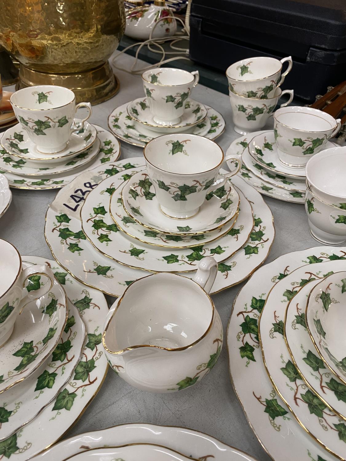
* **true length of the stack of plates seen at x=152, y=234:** 268 mm.
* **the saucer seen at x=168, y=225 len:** 153 mm.
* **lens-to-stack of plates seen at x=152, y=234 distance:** 601 mm.
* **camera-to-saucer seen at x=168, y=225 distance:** 615 mm.
